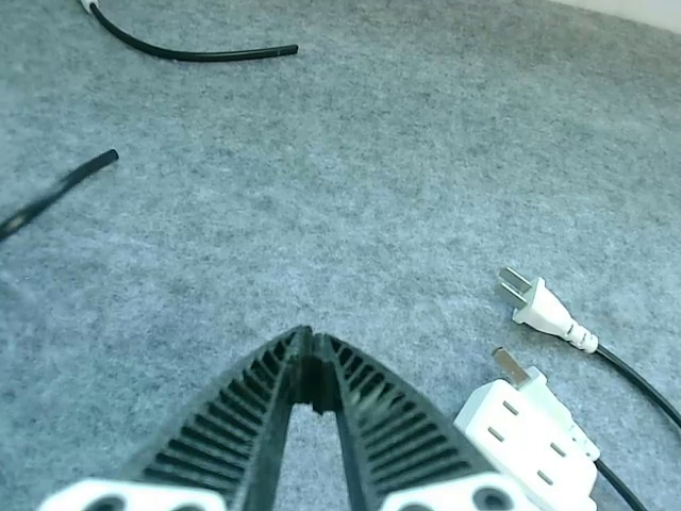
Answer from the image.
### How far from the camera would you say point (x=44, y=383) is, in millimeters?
167

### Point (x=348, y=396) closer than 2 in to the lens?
no

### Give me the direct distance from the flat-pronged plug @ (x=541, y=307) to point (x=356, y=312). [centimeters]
8

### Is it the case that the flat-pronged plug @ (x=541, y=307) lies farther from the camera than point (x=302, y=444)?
yes

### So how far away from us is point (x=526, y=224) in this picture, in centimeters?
27

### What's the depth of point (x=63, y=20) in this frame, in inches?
11

